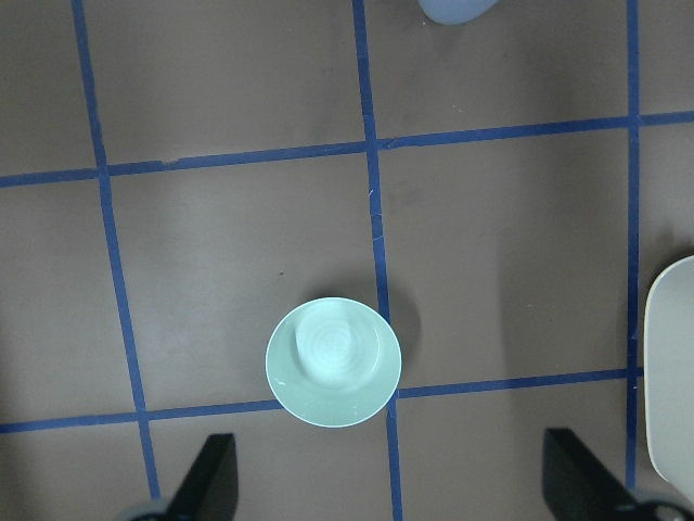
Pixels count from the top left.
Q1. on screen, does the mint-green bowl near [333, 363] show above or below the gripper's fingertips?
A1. above

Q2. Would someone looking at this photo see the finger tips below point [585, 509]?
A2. no

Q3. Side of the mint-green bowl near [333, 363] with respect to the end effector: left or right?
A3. left

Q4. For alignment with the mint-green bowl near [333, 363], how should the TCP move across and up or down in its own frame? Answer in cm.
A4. 2.8 to the left / 7.6 down

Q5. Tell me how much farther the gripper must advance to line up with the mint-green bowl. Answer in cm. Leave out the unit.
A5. 31.6

